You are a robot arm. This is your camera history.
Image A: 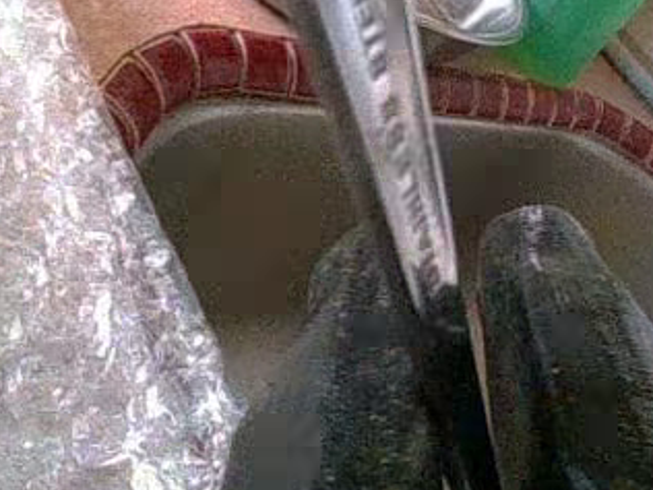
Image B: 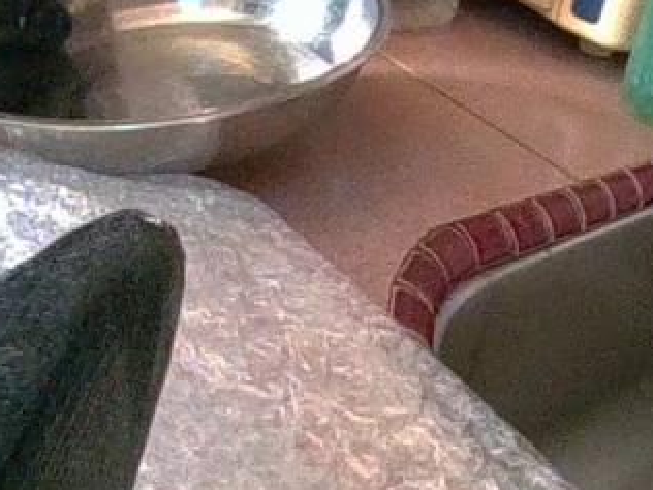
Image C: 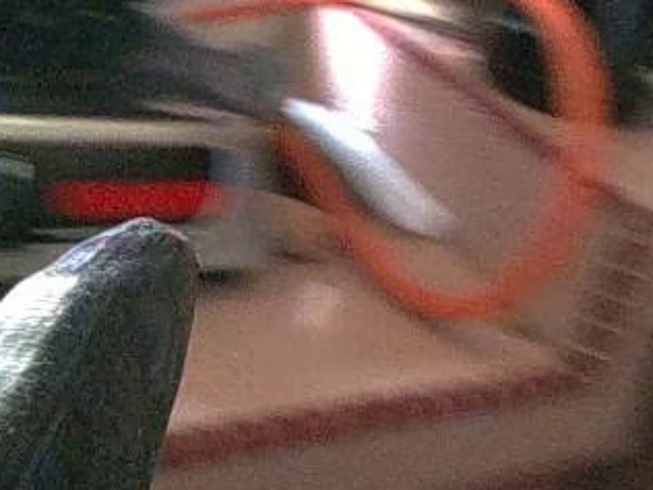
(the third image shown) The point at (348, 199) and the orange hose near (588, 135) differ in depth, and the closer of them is the orange hose near (588, 135).
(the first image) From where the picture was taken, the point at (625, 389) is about 6.3 cm away.
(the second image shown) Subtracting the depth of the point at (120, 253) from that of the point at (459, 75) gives 30.4 cm.
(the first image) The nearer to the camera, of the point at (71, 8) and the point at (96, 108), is the point at (96, 108).
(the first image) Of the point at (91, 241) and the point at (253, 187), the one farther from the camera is the point at (253, 187).
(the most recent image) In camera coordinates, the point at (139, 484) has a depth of 8.7 cm.
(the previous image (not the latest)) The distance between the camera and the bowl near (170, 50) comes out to 34.0 cm.
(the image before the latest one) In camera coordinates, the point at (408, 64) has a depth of 39.2 cm.
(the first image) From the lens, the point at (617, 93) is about 39.9 cm away.
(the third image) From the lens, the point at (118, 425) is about 7.8 cm away.
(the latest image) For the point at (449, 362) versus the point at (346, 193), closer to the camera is the point at (449, 362).
